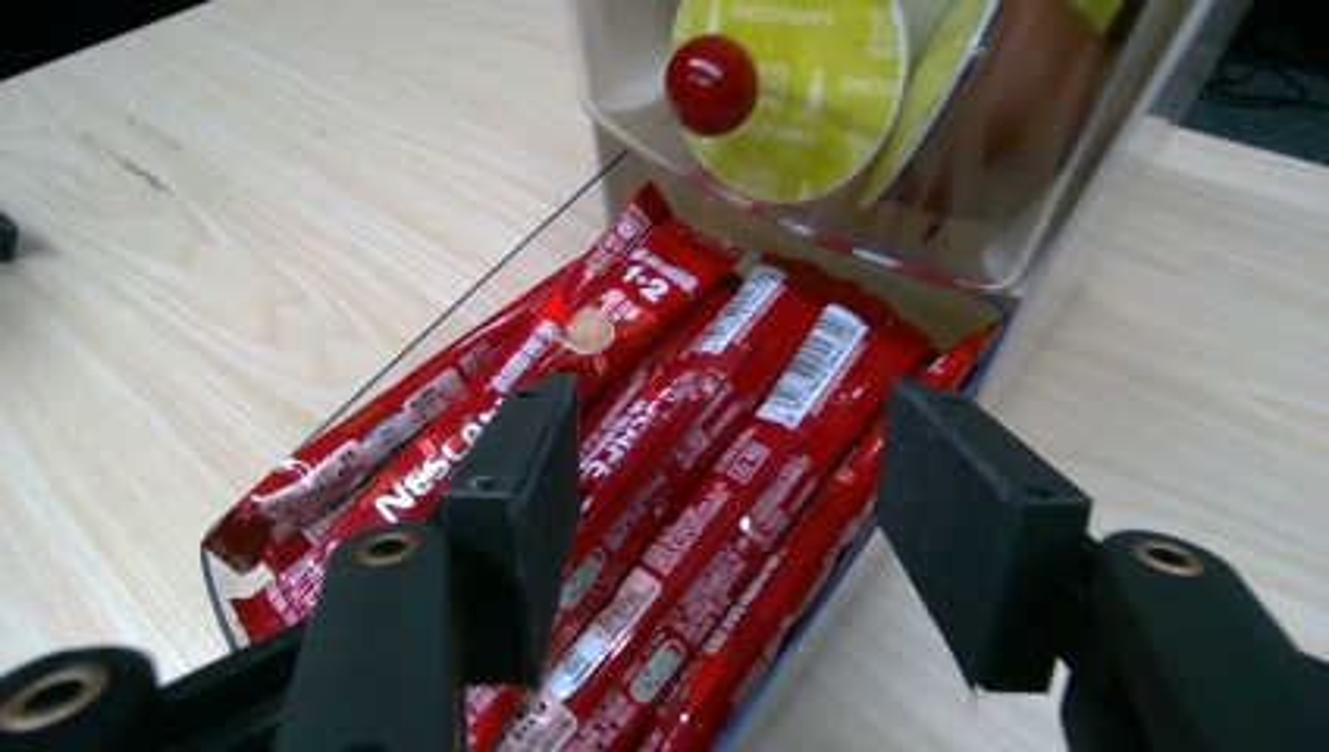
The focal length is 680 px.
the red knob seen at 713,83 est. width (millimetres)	16
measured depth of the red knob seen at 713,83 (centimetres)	12
